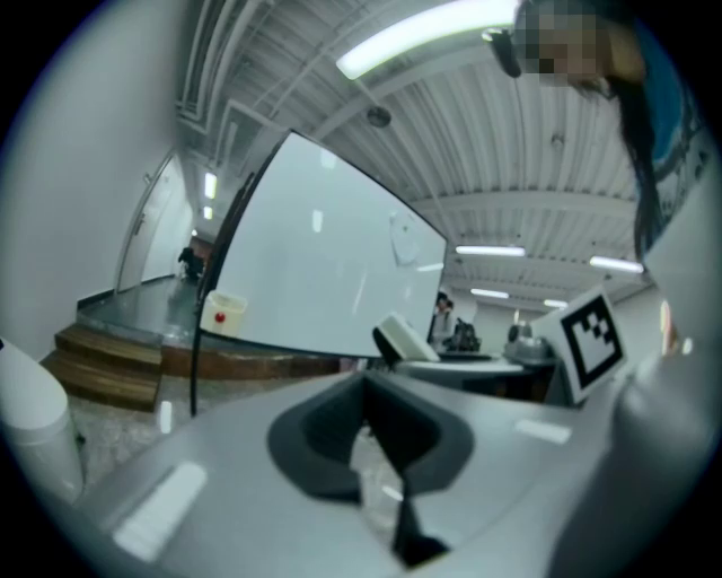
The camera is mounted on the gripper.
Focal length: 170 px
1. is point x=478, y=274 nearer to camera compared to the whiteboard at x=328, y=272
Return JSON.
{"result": false}
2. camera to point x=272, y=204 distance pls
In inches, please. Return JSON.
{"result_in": 22.6}
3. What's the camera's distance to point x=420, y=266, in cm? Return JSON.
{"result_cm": 104.2}
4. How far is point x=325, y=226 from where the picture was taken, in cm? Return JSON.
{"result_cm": 69.8}
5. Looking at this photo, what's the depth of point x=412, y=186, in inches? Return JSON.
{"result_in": 89.7}
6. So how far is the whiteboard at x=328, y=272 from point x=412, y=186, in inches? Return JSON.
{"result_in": 91.4}
